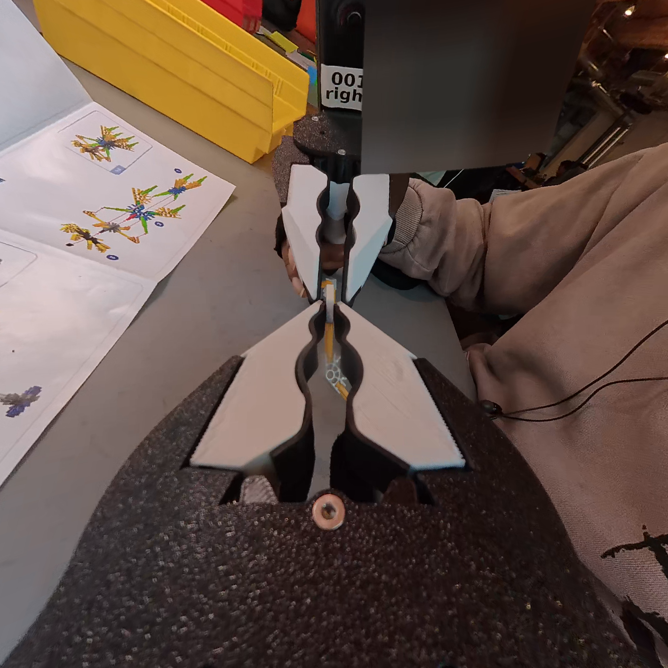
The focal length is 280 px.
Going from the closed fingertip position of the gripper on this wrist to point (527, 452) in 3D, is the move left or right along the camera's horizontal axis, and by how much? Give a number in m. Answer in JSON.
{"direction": "right", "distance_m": 0.156}

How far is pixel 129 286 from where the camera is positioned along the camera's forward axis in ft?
0.644

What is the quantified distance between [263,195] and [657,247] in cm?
39.5

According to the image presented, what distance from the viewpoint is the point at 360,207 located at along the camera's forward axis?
0.174 m

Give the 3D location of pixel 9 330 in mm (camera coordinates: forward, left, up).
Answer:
(150, 174, 2)

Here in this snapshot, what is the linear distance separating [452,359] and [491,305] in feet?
0.457

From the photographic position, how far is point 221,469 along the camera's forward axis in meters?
0.063

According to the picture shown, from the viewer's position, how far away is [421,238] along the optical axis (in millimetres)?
345

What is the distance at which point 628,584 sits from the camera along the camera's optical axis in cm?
15.9

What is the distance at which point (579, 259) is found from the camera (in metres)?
0.296

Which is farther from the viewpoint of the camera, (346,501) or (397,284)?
(397,284)

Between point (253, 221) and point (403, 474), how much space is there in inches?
12.51

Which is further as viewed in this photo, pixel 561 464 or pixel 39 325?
pixel 561 464

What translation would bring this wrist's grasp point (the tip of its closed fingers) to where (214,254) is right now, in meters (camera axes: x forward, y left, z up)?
(0.104, 0.109, 0.059)

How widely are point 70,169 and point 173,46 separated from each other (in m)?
0.208

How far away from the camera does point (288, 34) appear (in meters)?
1.169

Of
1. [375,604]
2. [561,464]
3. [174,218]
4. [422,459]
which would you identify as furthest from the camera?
[174,218]

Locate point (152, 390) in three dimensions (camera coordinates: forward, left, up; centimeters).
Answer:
(16.3, 10.6, -3.3)

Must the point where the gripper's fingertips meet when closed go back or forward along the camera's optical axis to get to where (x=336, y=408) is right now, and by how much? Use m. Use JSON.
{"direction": "forward", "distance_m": 0.061}

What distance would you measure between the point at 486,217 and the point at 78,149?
1.501 feet

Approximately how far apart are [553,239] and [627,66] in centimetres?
754.9

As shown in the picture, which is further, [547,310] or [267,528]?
[547,310]

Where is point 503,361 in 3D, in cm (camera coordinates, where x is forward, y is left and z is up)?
(30.4, -18.4, -3.0)

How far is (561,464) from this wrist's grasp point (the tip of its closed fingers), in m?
0.210

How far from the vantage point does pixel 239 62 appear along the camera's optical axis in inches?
12.46

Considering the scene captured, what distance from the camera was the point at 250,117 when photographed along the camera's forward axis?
35.7 centimetres

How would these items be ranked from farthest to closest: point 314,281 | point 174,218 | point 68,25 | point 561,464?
point 68,25 → point 174,218 → point 561,464 → point 314,281
